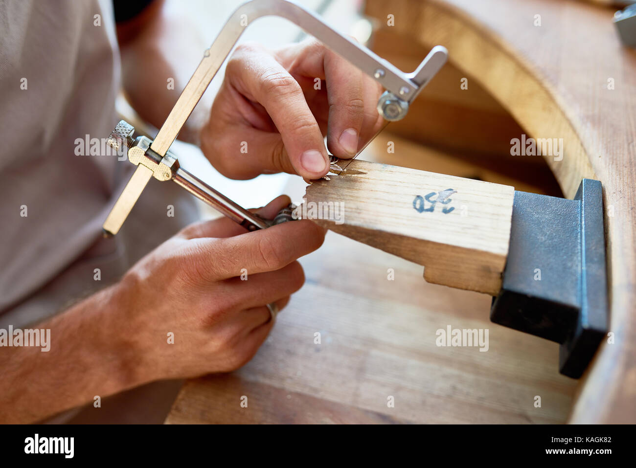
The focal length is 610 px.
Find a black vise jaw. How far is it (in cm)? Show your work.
Pixel: (557, 274)
Endpoints: (555, 198), (563, 373)
Apparent span = √((563 − 555)² + (373 − 198)²) = 175 px
Physical span ≈ 8.2 cm
Depth = focal length × physical span ÷ apparent span = 610 × 8.2 ÷ 175 = 28.6 cm
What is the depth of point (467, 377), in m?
0.371
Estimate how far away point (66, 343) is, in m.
0.387
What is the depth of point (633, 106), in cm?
37.9
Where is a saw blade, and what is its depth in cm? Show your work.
Pixel: (350, 160)
Endpoints: (330, 171), (390, 122)
Apparent span = √((390 − 330)² + (171 − 122)²) = 77 px
Physical span ≈ 4.5 cm
Depth = focal length × physical span ÷ apparent span = 610 × 4.5 ÷ 77 = 35.6 cm
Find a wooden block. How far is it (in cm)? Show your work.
Pixel: (420, 218)
Endpoints: (309, 186), (508, 245)
Apparent span = √((508 − 309)² + (245 − 186)²) = 208 px
Physical span ≈ 10.3 cm
Depth = focal length × physical span ÷ apparent span = 610 × 10.3 ÷ 208 = 30.2 cm
